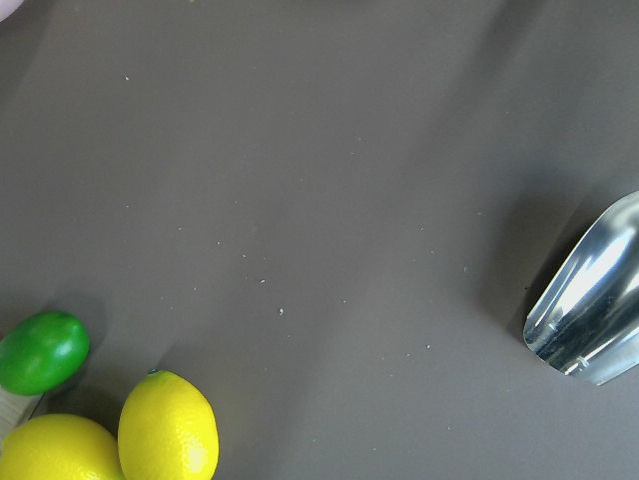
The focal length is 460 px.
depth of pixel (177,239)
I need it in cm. About 36.3 centimetres
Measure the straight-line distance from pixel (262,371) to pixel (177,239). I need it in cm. About 12.2 centimetres
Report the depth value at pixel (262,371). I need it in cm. About 35.6 centimetres
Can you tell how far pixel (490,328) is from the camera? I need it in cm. About 34.1 centimetres
